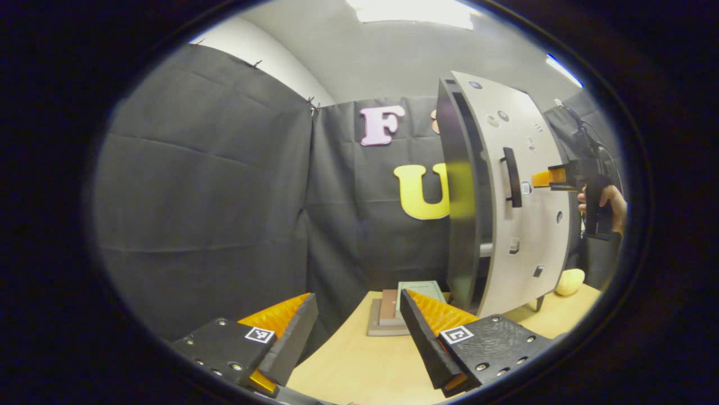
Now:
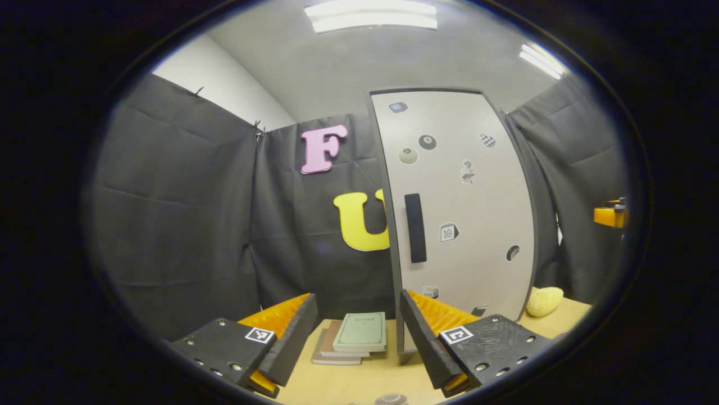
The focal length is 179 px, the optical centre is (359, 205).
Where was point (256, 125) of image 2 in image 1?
[310, 100]
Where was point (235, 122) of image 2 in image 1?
[291, 96]
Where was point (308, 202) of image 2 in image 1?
[368, 171]
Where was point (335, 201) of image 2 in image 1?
[395, 171]
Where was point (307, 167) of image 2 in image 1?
[367, 140]
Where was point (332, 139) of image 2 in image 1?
[391, 117]
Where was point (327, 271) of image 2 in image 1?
[383, 238]
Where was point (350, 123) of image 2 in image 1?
[406, 105]
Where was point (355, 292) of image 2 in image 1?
[408, 260]
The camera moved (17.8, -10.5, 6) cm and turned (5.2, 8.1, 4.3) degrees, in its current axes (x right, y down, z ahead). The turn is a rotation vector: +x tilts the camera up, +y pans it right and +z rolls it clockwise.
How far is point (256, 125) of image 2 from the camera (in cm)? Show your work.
Same point in image 1: (310, 100)
Lens distortion: too large to triangulate
Estimated depth ≈ 109.9 cm
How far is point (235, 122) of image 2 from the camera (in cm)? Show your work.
Same point in image 1: (291, 96)
Lens distortion: too large to triangulate
Estimated depth ≈ 86.9 cm
